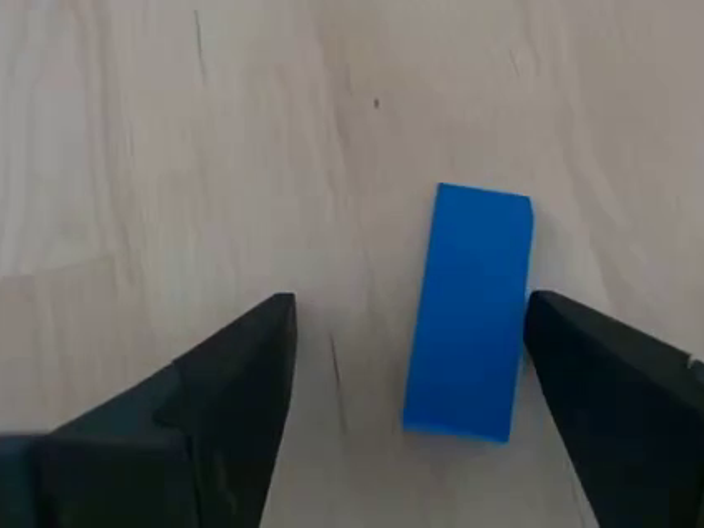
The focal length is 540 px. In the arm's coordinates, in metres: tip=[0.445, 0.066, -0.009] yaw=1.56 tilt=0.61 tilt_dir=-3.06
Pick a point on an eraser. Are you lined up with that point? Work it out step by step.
Eraser: pixel (469, 311)
Going straight down, the gripper lands at: (424, 321)
Error right in the image ≈ 0.008 m
Error up in the image ≈ 0.002 m
Image right, in the arm's axes = (cos(yaw), sin(yaw)) = (cos(1.56), sin(1.56)) = (0.011, 1.000)
Image up, in the arm's axes = (-sin(yaw), cos(yaw)) = (-1.000, 0.011)
Move = error right × image right + error up × image up = 0.008 × (0.011, 1.000) + 0.002 × (-1.000, 0.011) = (-0.002, 0.008) m
New position = tip + move = (0.445, 0.066) + (-0.002, 0.008) = (0.443, 0.074) m
Distance to move = √((-0.002)² + 0.008²) = 0.008 m
Lined up (within 0.02 m)? 0.008 < 0.02, so yes
